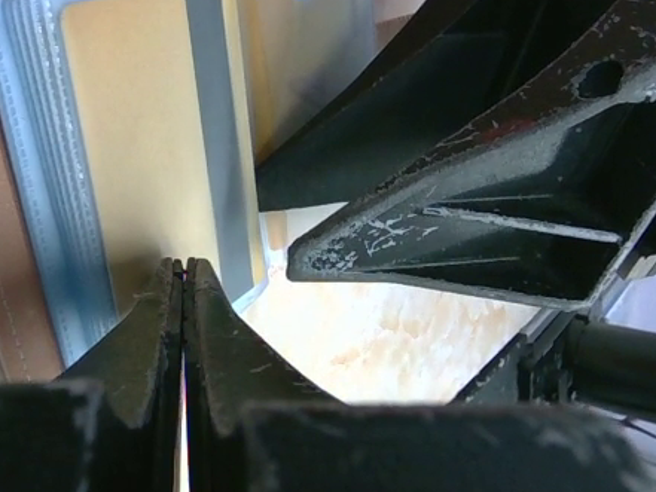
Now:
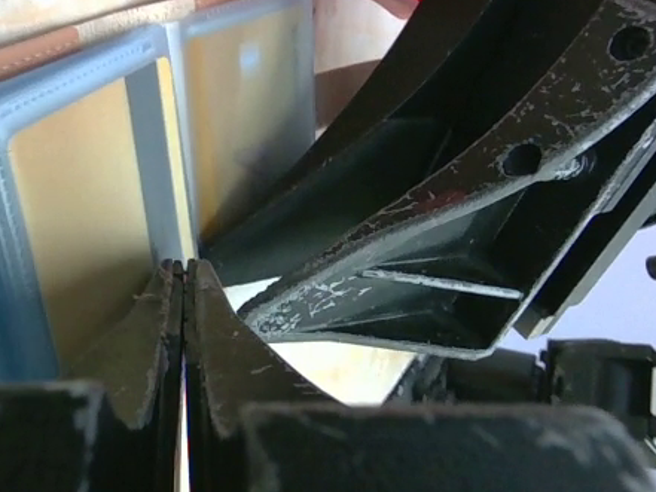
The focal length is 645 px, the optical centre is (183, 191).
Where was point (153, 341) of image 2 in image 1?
on the gripper
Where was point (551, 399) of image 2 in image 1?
out of view
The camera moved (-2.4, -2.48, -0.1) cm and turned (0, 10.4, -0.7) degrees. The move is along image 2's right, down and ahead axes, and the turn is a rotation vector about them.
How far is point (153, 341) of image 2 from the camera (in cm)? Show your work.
In image 1: it moves with the camera, so can't triangulate
Depth by eye ≈ 9.5 cm
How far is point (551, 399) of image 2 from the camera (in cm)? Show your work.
In image 1: out of view, so can't triangulate
Depth by eye ≈ 46.2 cm
